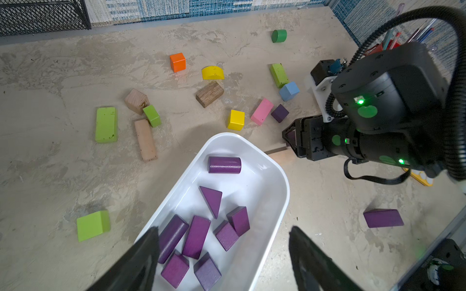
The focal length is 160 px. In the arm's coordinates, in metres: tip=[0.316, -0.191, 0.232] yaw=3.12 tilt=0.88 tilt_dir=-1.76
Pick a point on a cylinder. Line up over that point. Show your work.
Cylinder: at (222, 165)
Where the gripper would land: (202, 220)
Error right in the image ≈ 0.031 m
Error up in the image ≈ 0.084 m
Image right, in the arm's axes = (cos(yaw), sin(yaw)) = (cos(3.12), sin(3.12)) = (-1.000, 0.022)
Image up, in the arm's axes = (-sin(yaw), cos(yaw)) = (-0.022, -1.000)
Move = error right × image right + error up × image up = 0.031 × (-1.000, 0.022) + 0.084 × (-0.022, -1.000) = (-0.033, -0.083) m
Goal = tip + move = (0.316, -0.191) + (-0.033, -0.083) = (0.283, -0.274) m
Length of the move = √((-0.033)² + (-0.083)²) = 0.089 m
Already lined up (within 0.02 m)? 0.089 ≥ 0.02, so no
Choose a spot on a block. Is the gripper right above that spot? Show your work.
Block: at (93, 224)
Where the gripper would land: (202, 220)
Error right in the image ≈ -0.152 m
Error up in the image ≈ -0.005 m
Image right, in the arm's axes = (cos(yaw), sin(yaw)) = (cos(3.12), sin(3.12)) = (-1.000, 0.022)
Image up, in the arm's axes = (-sin(yaw), cos(yaw)) = (-0.022, -1.000)
Move = error right × image right + error up × image up = -0.152 × (-1.000, 0.022) + (-0.005) × (-0.022, -1.000) = (0.152, 0.002) m
Goal = tip + move = (0.316, -0.191) + (0.152, 0.002) = (0.468, -0.189) m
Length of the move = √(0.152² + 0.002²) = 0.152 m
Lined up (within 0.02 m)? 0.152 ≥ 0.02, so no
